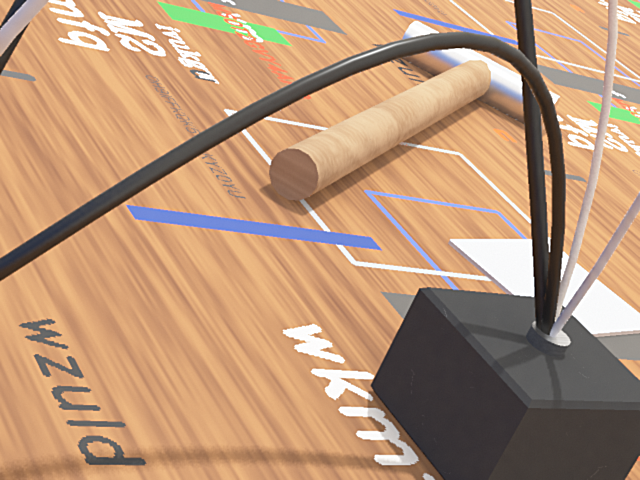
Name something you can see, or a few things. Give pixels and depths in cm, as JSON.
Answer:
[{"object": "hammer", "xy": [398, 118], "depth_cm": 73.6}]

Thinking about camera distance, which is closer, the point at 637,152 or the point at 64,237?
the point at 64,237

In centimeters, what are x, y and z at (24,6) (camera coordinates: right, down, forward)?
(-6.1, -4.8, 28.3)

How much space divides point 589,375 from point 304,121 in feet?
0.990

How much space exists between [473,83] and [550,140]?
1.420 feet

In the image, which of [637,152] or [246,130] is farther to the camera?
[637,152]

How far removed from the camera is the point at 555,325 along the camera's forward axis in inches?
19.06

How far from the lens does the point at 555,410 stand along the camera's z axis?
455 mm

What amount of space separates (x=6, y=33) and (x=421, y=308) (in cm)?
24.1

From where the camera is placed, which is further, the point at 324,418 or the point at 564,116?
the point at 564,116

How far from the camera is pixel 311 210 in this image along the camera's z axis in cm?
64.1

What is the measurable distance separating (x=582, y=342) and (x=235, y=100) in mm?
287

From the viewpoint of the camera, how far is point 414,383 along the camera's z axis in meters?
0.493

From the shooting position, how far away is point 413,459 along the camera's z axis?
0.483 meters

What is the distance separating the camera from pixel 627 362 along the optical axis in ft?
2.080

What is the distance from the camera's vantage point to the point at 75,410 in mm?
427

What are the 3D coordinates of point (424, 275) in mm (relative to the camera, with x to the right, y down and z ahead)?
(48, 16, 627)

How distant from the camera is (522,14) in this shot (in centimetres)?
46.3
